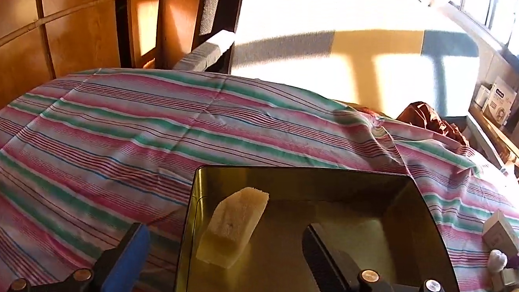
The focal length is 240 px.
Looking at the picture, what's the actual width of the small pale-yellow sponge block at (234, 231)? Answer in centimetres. Approximately 3.5 centimetres
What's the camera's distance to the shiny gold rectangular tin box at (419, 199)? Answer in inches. Approximately 8.8 inches
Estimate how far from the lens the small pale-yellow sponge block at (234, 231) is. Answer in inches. Approximately 7.2 inches
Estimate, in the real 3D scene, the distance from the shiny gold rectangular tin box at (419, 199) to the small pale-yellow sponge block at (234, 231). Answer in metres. Approximately 0.235 metres
